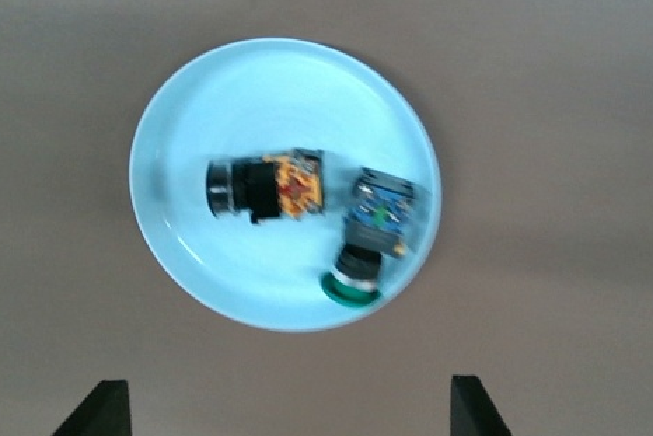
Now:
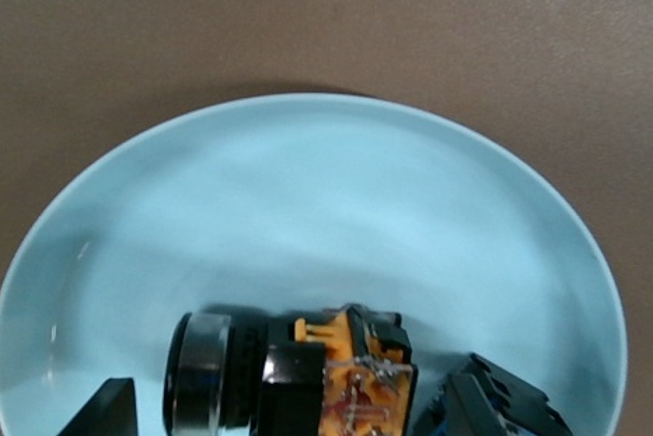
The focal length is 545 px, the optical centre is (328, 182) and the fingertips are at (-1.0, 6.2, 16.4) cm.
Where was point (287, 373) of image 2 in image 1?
[258, 175]
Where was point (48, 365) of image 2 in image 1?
[158, 206]
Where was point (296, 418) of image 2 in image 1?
[266, 195]
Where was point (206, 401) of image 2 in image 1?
[225, 196]
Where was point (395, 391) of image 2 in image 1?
[313, 177]
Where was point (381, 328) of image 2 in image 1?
[308, 152]
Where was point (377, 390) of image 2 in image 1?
[304, 178]
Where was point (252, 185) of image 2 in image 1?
[234, 93]
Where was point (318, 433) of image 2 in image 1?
[279, 203]
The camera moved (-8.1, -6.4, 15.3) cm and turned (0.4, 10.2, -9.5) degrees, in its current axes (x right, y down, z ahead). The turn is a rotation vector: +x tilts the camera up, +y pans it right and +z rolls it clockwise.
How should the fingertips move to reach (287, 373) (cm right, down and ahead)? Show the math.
Same point in image 1: (258, 175)
Lens distortion: small
Corrected for the turn = (258, 175) rotated by (-0.4, -10.2, 9.5) degrees = (158, 158)
Parallax in y = 158 - 373 = -215 px
Pixels from centre = 158 - 182 = -24 px
Depth = (focal length * move down - pixels from centre * move ahead) / parallax = (545 * (-6.4) - (-24) * 15.3) / (-215) = (-3488 - (-367.2)) / (-215) = -3120.8 / (-215) = 14.5 cm
Right of the camera = (x - centre x) * depth / focal length = (287 - 328) * 14.5 / 545 = -1.1 cm
Down from the camera = (y - centre y) * depth / focal length = (373 - 182) * 14.5 / 545 = 5.1 cm
Offset = (right, down, depth) - fingertips = (-1.1, 5.1, 14.5) - (-1.0, 6.2, 16.4) = (-0.1, -1.1, -1.9) cm
Between the fingers? maybe
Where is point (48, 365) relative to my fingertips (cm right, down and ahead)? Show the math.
Same point in image 1: (158, 206)
Lens distortion: small
Corrected for the turn = (158, 206) rotated by (-0.4, -10.2, 9.5) degrees = (42, 173)
Parallax in y = 173 - 365 = -192 px
Pixels from centre = 173 - 182 = -9 px
Depth = (focal length * move down - pixels from centre * move ahead) / parallax = (545 * (-6.4) - (-9) * 15.3) / (-192) = (-3488 - (-137.7)) / (-192) = -3350.3 / (-192) = 17.4 cm
Right of the camera = (x - centre x) * depth / focal length = (48 - 328) * 17.4 / 545 = -8.9 cm
Down from the camera = (y - centre y) * depth / focal length = (365 - 182) * 17.4 / 545 = 5.8 cm
Offset = (right, down, depth) - fingertips = (-8.9, 5.8, 17.4) - (-1.0, 6.2, 16.4) = (-7.9, -0.4, 1.0) cm
Between the fingers? no
